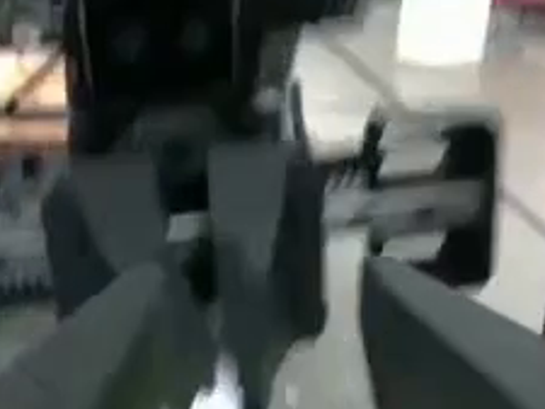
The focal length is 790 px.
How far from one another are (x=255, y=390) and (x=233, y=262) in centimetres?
3.5

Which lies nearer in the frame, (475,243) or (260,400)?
(260,400)

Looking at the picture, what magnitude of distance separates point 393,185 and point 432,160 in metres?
0.013

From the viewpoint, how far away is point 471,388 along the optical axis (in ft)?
0.246

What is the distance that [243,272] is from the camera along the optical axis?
0.594ft

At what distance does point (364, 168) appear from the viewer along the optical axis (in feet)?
0.750

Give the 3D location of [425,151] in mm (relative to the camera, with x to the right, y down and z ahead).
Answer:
(42, -15, 227)

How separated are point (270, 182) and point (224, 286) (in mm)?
35

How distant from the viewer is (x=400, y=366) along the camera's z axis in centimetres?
9.1

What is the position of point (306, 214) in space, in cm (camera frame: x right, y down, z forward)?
(0.8, 0.2, 20.7)

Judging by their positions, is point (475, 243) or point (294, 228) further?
point (475, 243)

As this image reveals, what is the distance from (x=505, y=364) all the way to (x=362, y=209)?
0.505 ft

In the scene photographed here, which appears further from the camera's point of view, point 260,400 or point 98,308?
point 260,400

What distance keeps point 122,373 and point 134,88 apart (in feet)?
0.540

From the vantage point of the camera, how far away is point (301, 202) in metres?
0.206

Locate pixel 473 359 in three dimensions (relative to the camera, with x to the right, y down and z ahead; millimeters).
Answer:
(18, 14, 76)

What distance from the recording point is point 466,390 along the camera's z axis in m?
0.076

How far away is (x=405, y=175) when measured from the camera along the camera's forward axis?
231mm

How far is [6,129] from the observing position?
1995mm

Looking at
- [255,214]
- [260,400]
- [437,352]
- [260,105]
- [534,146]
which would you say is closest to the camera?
[437,352]

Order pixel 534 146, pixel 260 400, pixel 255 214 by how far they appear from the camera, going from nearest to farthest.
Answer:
pixel 260 400
pixel 255 214
pixel 534 146

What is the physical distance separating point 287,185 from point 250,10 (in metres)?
0.053

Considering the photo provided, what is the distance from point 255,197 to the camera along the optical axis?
0.198m
